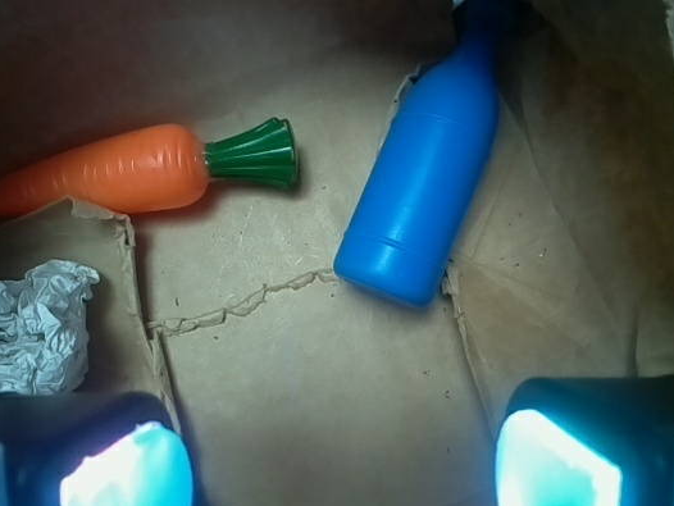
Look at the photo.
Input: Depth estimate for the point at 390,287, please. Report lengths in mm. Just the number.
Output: 124
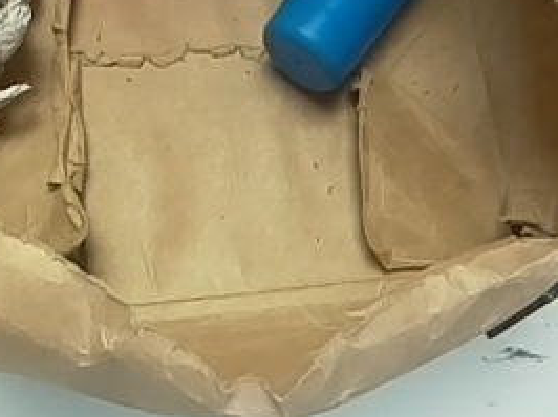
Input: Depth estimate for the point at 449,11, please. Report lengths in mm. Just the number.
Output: 289
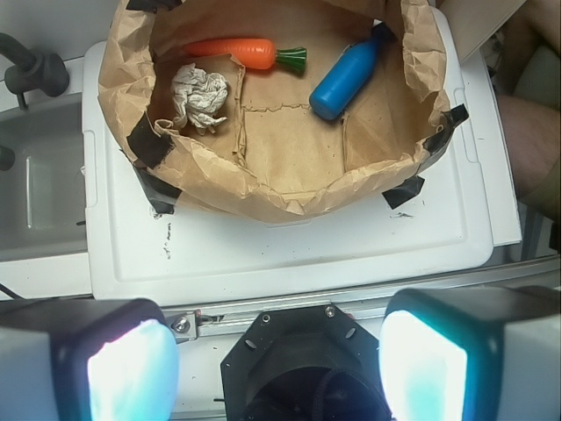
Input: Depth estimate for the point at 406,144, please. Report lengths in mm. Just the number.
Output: 286
